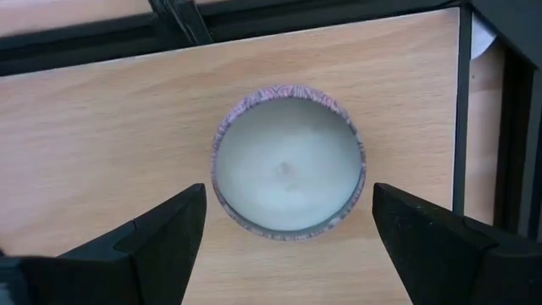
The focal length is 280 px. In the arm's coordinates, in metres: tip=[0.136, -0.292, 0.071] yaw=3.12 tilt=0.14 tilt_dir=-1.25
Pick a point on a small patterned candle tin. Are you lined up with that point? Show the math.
Small patterned candle tin: at (288, 157)
Spot straight below the gripper: (295, 190)
Gap right in the picture ≈ -0.002 m
Gap up in the picture ≈ 0.014 m
Picture right, in the arm's axes = (cos(yaw), sin(yaw)) = (cos(3.12), sin(3.12)) = (-1.000, 0.022)
Picture up, in the arm's axes = (-sin(yaw), cos(yaw)) = (-0.022, -1.000)
Move = gap right × picture right + gap up × picture up = -0.002 × (-1.000, 0.022) + 0.014 × (-0.022, -1.000) = (0.002, -0.014) m
Target = tip + move = (0.136, -0.292) + (0.002, -0.014) = (0.138, -0.306) m
Length of the move = √(0.002² + (-0.014)²) = 0.014 m
Lined up (within 0.02 m)? 0.014 < 0.02, so yes
